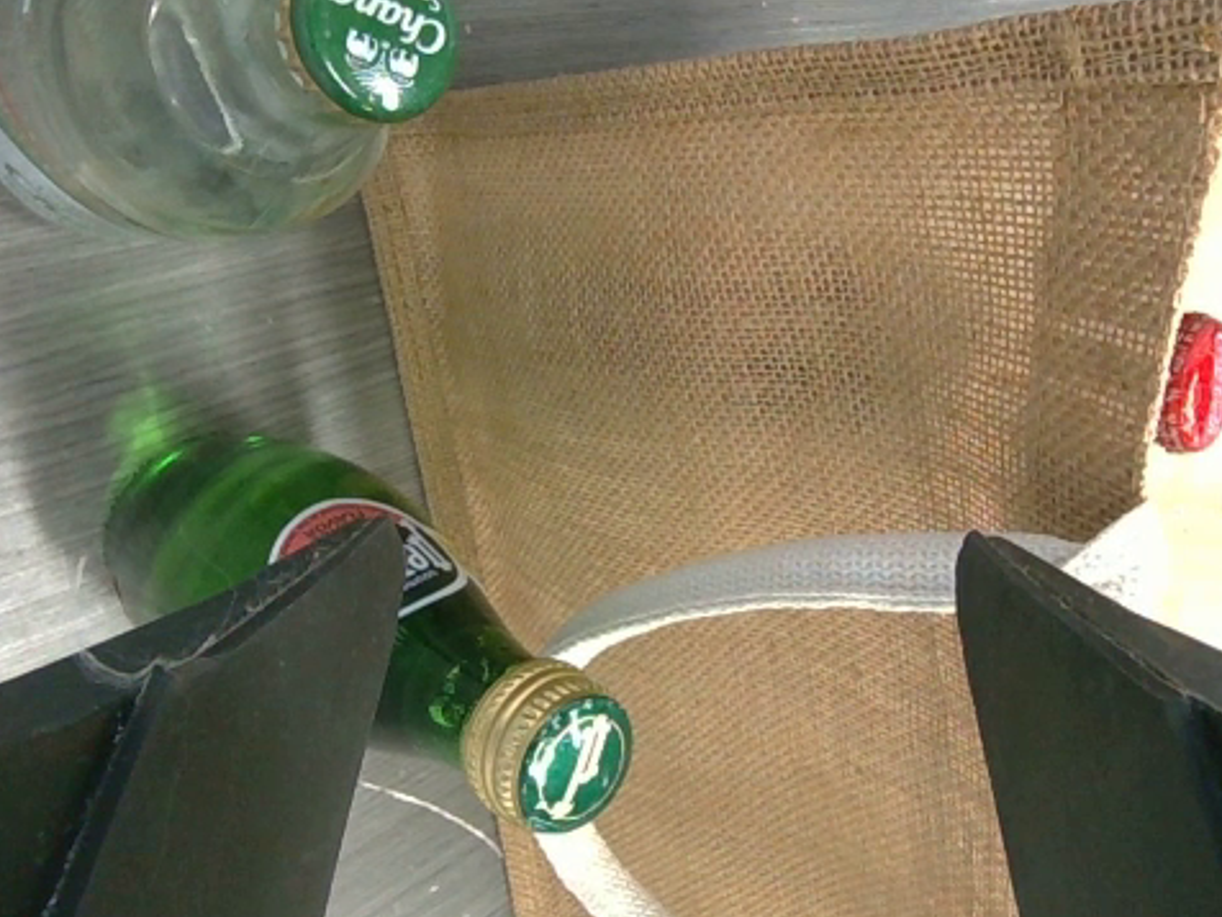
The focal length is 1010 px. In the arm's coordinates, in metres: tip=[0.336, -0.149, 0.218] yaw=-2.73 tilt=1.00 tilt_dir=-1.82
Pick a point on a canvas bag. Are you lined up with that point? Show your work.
Canvas bag: pixel (756, 299)
Spot straight below the gripper: (197, 402)
Gap right in the image ≈ 0.072 m
Gap up in the image ≈ 0.033 m
Image right, in the arm's axes = (cos(yaw), sin(yaw)) = (cos(-2.73), sin(-2.73)) = (-0.916, -0.400)
Image up, in the arm's axes = (-sin(yaw), cos(yaw)) = (0.400, -0.916)
Move = gap right × image right + gap up × image up = 0.072 × (-0.916, -0.400) + 0.033 × (0.400, -0.916) = (-0.053, -0.059) m
Goal = tip + move = (0.336, -0.149) + (-0.053, -0.059) = (0.283, -0.208) m
Length of the move = √((-0.053)² + (-0.059)²) = 0.079 m
Lined up (within 0.02 m)? 0.079 ≥ 0.02, so no
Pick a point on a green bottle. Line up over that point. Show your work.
Green bottle: pixel (209, 509)
Spot straight below the gripper: (197, 402)
Gap right in the image ≈ -0.022 m
Gap up in the image ≈ -0.017 m
Image right, in the arm's axes = (cos(yaw), sin(yaw)) = (cos(-2.73), sin(-2.73)) = (-0.916, -0.400)
Image up, in the arm's axes = (-sin(yaw), cos(yaw)) = (0.400, -0.916)
Move = gap right × image right + gap up × image up = -0.022 × (-0.916, -0.400) + (-0.017) × (0.400, -0.916) = (0.013, 0.024) m
Goal = tip + move = (0.336, -0.149) + (0.013, 0.024) = (0.349, -0.125) m
Length of the move = √(0.013² + 0.024²) = 0.027 m
Already lined up (within 0.02 m)? 0.027 ≥ 0.02, so no
